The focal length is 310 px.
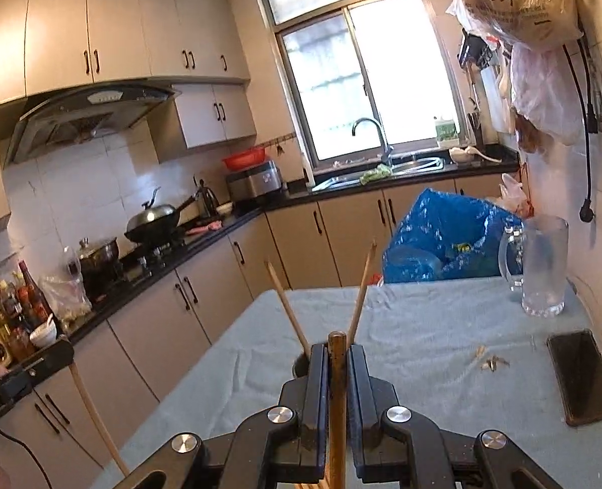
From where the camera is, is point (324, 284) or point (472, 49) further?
point (324, 284)

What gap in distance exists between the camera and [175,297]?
1229 mm

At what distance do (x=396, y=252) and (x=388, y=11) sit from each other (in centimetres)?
186.4

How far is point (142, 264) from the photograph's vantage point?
1.254 metres

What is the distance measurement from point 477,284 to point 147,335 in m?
1.134

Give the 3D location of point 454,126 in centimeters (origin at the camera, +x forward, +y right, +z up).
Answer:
(171.1, 95.7, 78.6)

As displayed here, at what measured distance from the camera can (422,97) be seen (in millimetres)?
1788

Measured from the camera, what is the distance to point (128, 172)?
1.619 metres

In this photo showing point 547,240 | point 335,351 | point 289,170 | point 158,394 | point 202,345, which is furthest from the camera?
point 289,170

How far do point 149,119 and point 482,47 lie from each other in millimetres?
1934

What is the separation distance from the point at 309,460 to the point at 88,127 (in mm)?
1678

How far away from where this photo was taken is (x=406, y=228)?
0.820 meters

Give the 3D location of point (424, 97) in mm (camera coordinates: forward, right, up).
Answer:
(1785, 792, 1001)

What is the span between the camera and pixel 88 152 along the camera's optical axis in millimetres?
1371

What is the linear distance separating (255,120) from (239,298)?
1.402 meters

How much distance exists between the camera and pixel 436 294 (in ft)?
1.794

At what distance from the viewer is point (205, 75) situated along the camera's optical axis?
1704mm

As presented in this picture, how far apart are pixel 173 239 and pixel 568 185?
165.1 cm

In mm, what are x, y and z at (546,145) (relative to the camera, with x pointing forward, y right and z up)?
(714, 758, 341)

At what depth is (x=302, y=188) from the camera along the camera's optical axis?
200.2 centimetres

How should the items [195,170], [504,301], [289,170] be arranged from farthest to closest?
1. [289,170]
2. [195,170]
3. [504,301]

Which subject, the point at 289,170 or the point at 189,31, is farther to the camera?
the point at 289,170

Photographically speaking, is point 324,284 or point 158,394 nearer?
point 158,394
